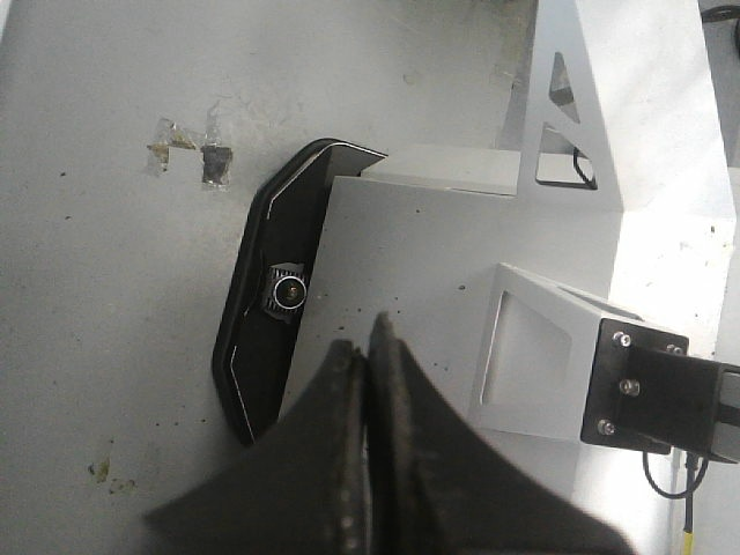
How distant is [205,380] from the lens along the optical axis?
970 millimetres

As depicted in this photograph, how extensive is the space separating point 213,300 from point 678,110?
2.521ft

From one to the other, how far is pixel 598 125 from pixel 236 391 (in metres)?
0.698

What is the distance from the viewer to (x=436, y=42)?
1133mm

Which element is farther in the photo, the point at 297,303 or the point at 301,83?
the point at 301,83

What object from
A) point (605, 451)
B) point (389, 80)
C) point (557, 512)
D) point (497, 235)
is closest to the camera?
point (557, 512)

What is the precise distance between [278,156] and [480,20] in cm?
51.9

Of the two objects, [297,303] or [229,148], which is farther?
[229,148]

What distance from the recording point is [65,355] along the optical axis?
89.0 cm

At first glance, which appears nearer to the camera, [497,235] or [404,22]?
[497,235]

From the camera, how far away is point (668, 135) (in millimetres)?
427

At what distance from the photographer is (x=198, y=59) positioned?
0.962 metres

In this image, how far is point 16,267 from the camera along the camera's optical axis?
2.835 feet

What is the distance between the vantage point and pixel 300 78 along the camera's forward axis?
103.0 cm

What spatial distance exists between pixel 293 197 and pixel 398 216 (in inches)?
10.48

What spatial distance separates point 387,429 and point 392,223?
63.1 centimetres

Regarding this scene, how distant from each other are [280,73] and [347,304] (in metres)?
0.486

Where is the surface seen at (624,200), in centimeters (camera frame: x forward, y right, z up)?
(45.4, 20.2, 4.1)

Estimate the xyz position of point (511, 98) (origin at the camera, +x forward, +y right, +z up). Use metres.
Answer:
(1.195, 0.295, 0.321)

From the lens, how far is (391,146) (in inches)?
43.18

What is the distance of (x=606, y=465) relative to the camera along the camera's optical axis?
44.8cm

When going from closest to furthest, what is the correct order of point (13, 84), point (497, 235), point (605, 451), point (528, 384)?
1. point (605, 451)
2. point (528, 384)
3. point (497, 235)
4. point (13, 84)

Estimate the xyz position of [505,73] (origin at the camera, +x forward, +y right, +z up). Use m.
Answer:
(1.191, 0.282, 0.373)
